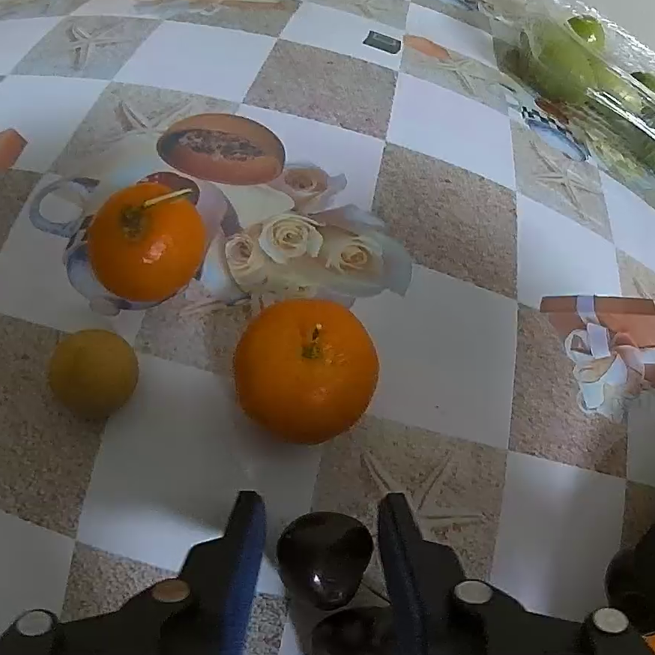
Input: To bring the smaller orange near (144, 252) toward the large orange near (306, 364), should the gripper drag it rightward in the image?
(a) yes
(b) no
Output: a
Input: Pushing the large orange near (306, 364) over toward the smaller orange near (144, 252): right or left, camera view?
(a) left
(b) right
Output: a
